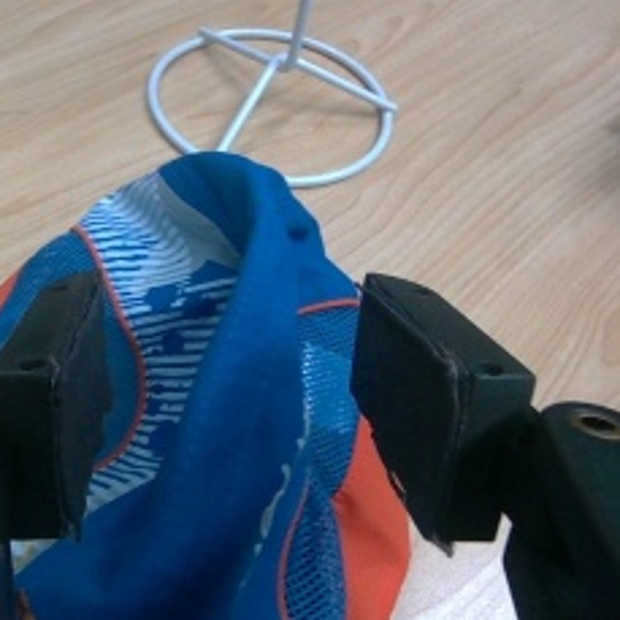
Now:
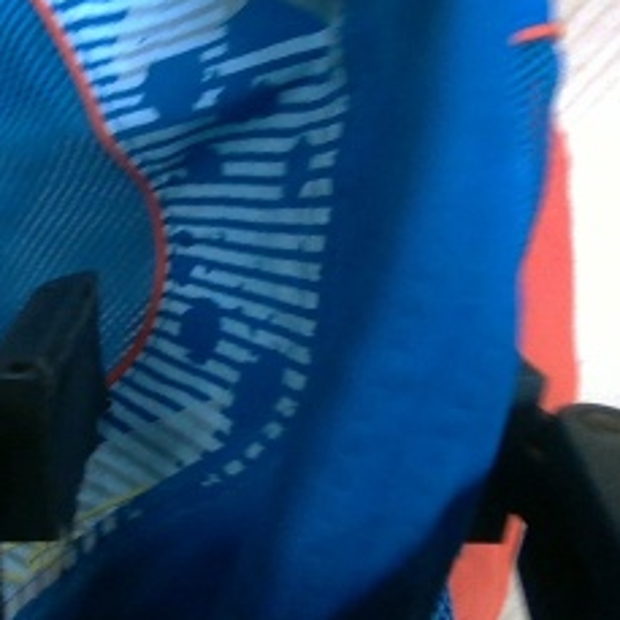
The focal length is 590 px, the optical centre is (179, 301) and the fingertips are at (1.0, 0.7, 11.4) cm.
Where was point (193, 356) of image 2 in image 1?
[154, 453]
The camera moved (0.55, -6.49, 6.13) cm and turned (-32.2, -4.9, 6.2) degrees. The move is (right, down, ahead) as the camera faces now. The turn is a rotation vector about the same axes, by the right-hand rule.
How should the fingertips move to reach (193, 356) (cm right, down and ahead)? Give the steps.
Match in image 1: (154, 453)
Lens distortion: small
With the camera's turn undone = (154, 453) rotated by (32.2, 4.9, -6.2) degrees = (204, 112)
Disparity in y = 112 - 356 = -244 px
Pixels from centre = 112 - 301 = -189 px
Depth = (focal length · move down - pixels from centre · move ahead) / disparity = (590 · (-6.49) - (-189) · 6.13) / (-244) = (-3829.1 - (-1158.57)) / (-244) = -2670.53 / (-244) = 10.9 cm
Right of the camera = (x - centre x) · depth / focal length = (193 - 179) · 10.9 / 590 = 0.3 cm
Down from the camera = (y - centre y) · depth / focal length = (356 - 301) · 10.9 / 590 = 1.0 cm
From the fingertips = (right, down, depth) - fingertips = (0.3, 1.0, 10.9) - (1.0, 0.7, 11.4) = (-0.7, 0.3, -0.5) cm
Would closing now pinch that exact spot? yes
